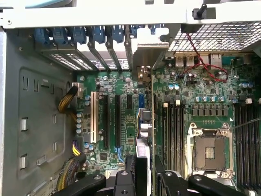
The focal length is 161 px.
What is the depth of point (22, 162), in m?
0.162
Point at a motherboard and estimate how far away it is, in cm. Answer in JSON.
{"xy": [204, 93], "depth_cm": 27.8}
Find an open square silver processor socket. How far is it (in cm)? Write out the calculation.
Location: (208, 151)
Opposite edges: (187, 154), (232, 154)
Size in the image = 232 − 187 = 45 px
Real size ≈ 7.7 cm
Depth = focal length × real size ÷ size in the image = 161 × 7.7 ÷ 45 = 27.5 cm
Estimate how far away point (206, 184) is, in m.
0.093
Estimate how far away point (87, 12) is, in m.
0.136
